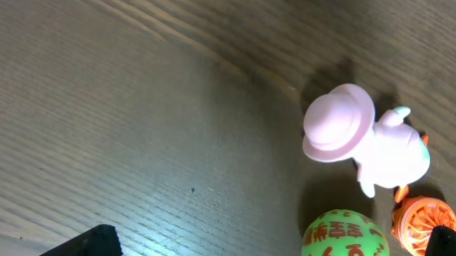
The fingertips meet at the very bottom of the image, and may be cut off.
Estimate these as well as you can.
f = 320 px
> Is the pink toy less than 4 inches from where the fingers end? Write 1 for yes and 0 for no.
0
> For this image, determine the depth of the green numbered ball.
Approx. 8.7 inches
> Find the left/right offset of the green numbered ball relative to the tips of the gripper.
Right 2.2 inches
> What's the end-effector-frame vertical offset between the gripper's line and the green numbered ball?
Down 3.9 inches
